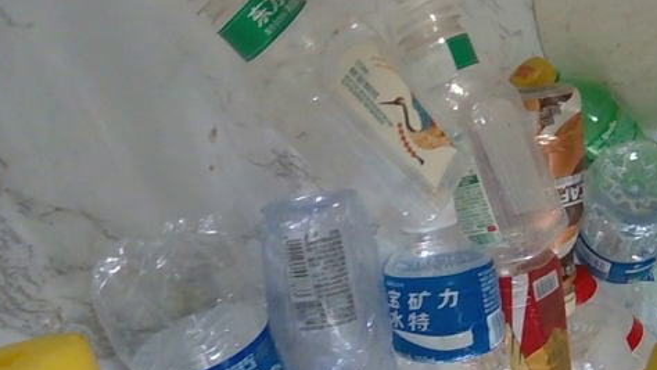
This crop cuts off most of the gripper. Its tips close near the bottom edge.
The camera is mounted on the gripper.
forward reach from the fingertips to the blue-capped bottle at x=441, y=282:
150 millimetres
forward reach from the fingertips to the blue-labelled bottle at x=232, y=367:
72 millimetres
offset from gripper axis to the blue-labelled bottle at x=232, y=367:
51 millimetres to the left, 80 millimetres down
the blue-capped bottle at x=441, y=282 lateral side relative to the gripper:
Right
